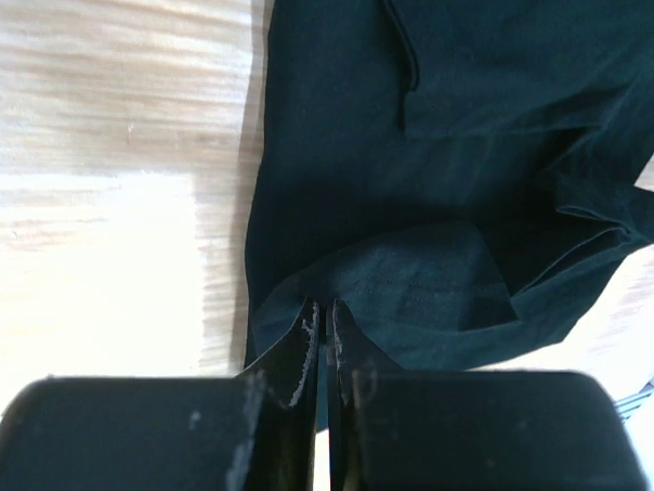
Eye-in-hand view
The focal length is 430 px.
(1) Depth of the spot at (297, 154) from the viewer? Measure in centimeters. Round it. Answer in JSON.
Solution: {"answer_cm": 18}
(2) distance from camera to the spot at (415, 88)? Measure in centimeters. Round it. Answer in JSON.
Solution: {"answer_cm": 18}
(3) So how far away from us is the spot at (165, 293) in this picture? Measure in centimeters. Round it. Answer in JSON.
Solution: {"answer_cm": 19}
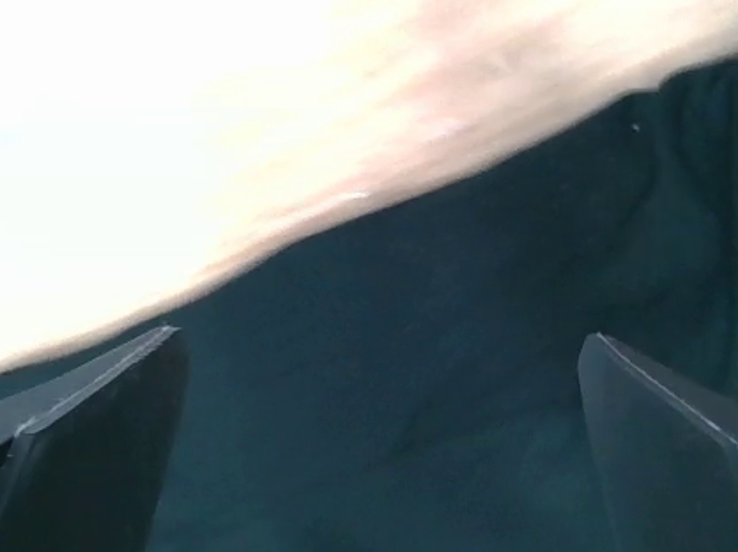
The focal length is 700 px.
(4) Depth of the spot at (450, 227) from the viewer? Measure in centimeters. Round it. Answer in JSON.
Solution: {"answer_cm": 24}
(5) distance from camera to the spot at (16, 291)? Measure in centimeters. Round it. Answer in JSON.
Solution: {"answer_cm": 33}
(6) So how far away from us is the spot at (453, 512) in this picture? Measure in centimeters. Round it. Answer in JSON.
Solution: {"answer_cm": 26}
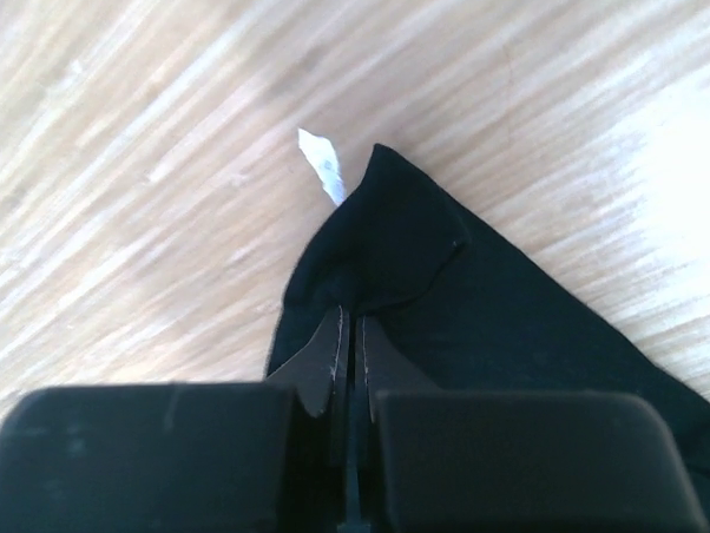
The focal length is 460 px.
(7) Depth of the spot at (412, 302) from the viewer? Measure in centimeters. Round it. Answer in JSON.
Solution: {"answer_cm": 16}
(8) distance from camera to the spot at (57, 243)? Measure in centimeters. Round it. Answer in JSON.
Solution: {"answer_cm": 21}
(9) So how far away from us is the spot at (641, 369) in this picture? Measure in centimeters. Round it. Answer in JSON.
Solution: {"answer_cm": 14}
